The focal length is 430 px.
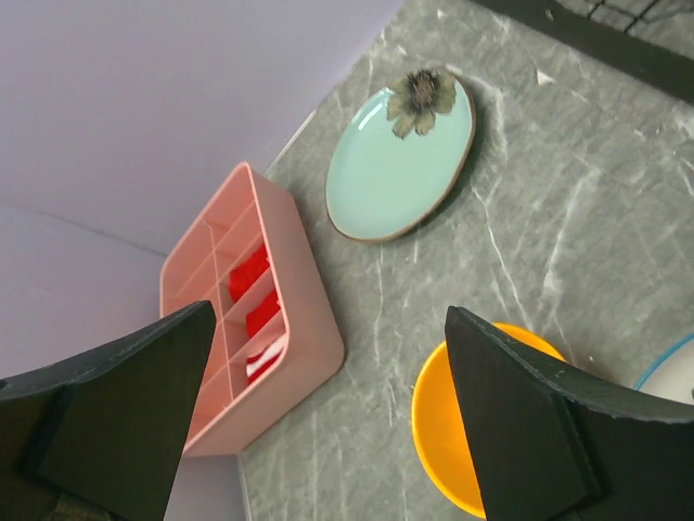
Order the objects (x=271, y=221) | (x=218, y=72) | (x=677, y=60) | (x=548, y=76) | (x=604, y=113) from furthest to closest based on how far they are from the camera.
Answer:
(x=218, y=72)
(x=271, y=221)
(x=548, y=76)
(x=604, y=113)
(x=677, y=60)

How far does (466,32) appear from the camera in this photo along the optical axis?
0.46m

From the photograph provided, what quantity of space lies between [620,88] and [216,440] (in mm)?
488

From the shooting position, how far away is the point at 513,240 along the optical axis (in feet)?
1.12

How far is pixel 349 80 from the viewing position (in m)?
0.60

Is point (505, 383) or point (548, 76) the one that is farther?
point (548, 76)

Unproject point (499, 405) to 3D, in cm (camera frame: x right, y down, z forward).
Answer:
(3.6, 3.3, 9.8)

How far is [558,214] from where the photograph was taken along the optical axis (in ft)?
1.05

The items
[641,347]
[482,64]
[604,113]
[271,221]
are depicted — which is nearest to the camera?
[641,347]

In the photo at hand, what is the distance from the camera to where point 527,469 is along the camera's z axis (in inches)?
3.23

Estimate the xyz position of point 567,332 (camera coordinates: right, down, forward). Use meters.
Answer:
(0.153, 0.048, 0.290)

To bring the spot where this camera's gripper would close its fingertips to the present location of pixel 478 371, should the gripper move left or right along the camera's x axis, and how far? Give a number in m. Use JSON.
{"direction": "right", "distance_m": 0.041}

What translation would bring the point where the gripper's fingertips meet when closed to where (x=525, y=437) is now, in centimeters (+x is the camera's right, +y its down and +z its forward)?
(4.1, 1.7, -6.6)

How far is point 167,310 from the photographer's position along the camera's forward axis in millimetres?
592

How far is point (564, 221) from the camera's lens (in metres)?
0.32

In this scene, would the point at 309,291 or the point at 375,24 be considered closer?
the point at 309,291

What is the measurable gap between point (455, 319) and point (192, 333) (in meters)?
0.08

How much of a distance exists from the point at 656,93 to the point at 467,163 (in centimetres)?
14.9

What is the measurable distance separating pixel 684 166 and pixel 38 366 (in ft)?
2.05

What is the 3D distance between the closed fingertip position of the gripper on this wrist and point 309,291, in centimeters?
29.9

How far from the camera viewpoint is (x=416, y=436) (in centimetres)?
28.1

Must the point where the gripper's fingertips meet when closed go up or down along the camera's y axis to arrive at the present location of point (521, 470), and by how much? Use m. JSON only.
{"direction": "down", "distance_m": 0.024}

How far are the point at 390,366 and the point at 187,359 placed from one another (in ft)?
0.94

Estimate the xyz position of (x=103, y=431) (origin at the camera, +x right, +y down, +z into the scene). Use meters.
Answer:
(-0.048, 0.033, 0.083)

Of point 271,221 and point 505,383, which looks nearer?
point 505,383

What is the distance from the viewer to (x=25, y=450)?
63 millimetres

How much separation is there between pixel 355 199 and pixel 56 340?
0.40 m
